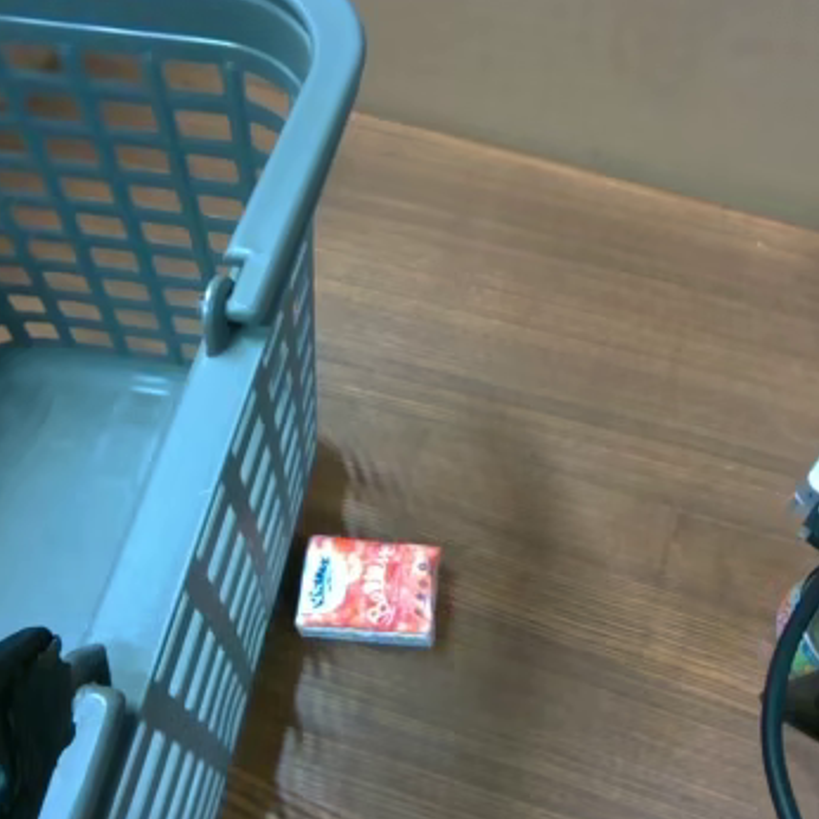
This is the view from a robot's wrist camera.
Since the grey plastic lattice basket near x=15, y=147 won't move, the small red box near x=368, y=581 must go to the left in the image to meet it.
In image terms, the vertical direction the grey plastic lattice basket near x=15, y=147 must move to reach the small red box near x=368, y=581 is down.
